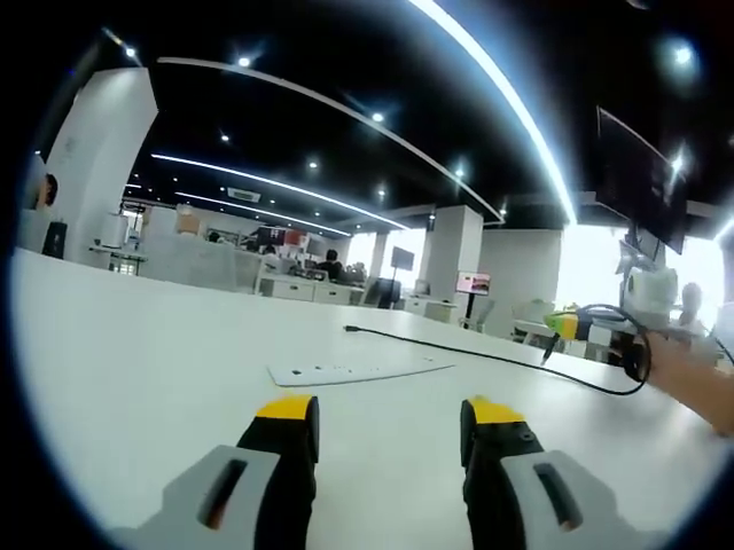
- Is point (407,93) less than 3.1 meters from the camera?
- Yes.
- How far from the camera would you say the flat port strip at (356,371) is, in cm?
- Roughly 28.8 centimeters.
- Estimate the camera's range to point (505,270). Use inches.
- Roughly 194.3 inches.
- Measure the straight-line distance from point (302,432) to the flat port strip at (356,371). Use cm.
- Roughly 21.5 centimeters.
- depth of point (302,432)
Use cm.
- Roughly 7.9 centimeters.
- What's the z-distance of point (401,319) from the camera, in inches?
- Roughly 35.5 inches.
